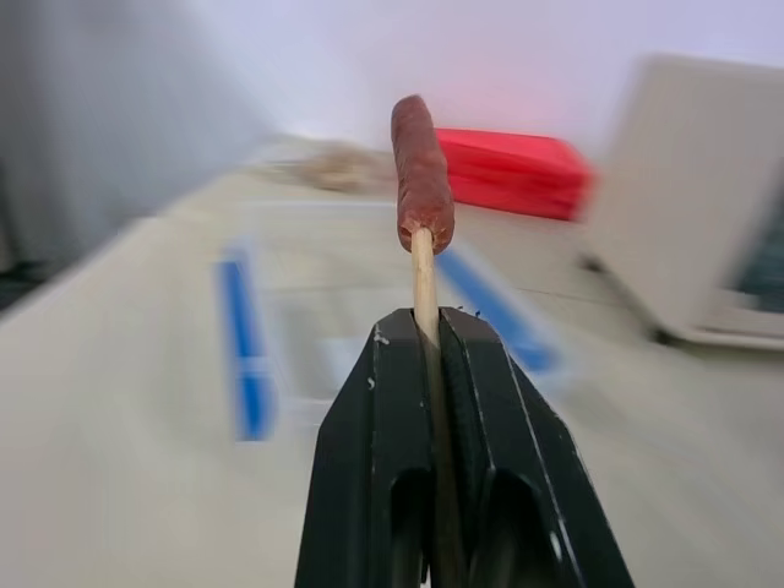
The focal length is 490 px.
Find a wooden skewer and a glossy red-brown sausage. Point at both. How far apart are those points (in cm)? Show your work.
Wooden skewer: pixel (450, 562), depth ≈ 6.5 cm
Glossy red-brown sausage: pixel (425, 205), depth ≈ 11.9 cm
Gap in the image plane ≈ 5.8 cm
Depth gap = 11.9 - 6.5 = 5.4 cm
Total distance = sqrt(gap in the image plane^2 + depth gap^2) = sqrt(5.8^2 + 5.4^2) = 7.9 cm
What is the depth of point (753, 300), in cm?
29.7
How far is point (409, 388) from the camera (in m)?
0.066
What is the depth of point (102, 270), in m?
0.343
